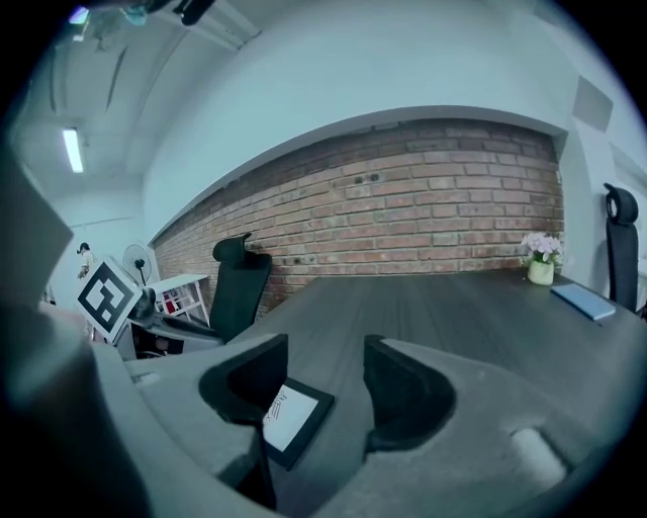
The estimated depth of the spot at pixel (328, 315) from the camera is 415 millimeters.
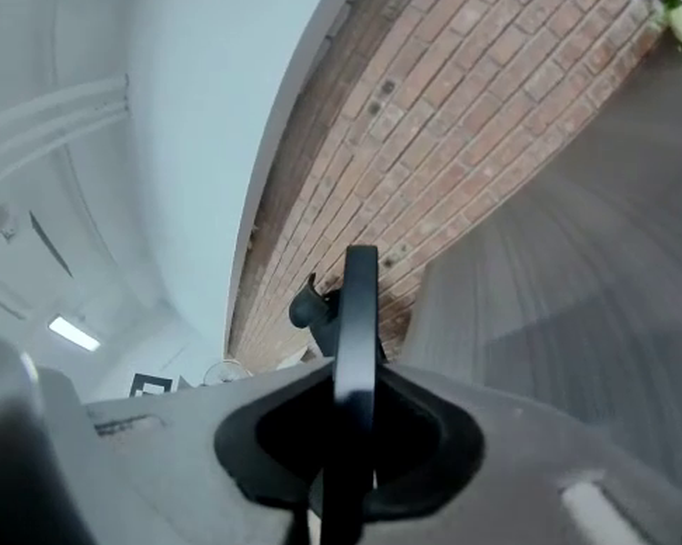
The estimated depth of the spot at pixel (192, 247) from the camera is 1327 millimeters.
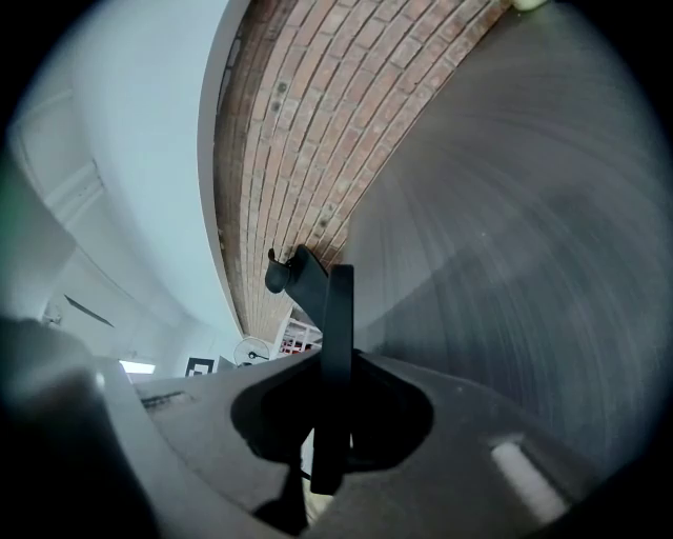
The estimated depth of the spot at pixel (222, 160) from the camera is 545 millimeters.
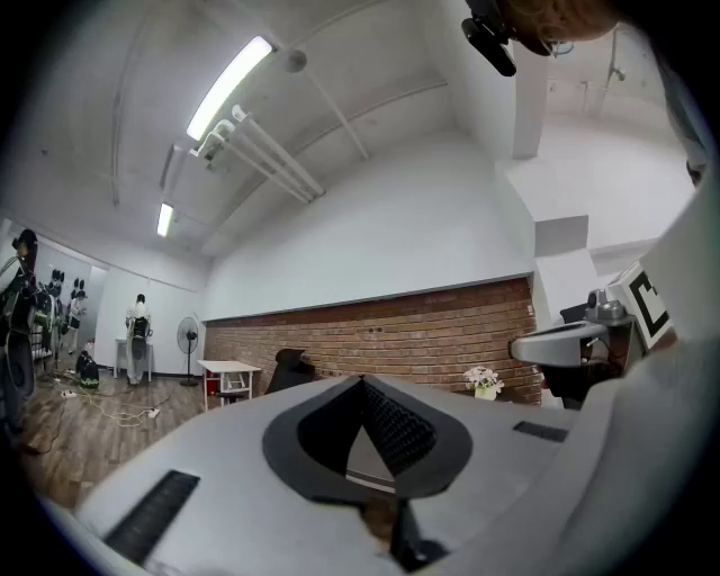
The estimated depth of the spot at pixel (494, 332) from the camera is 872 millimeters.
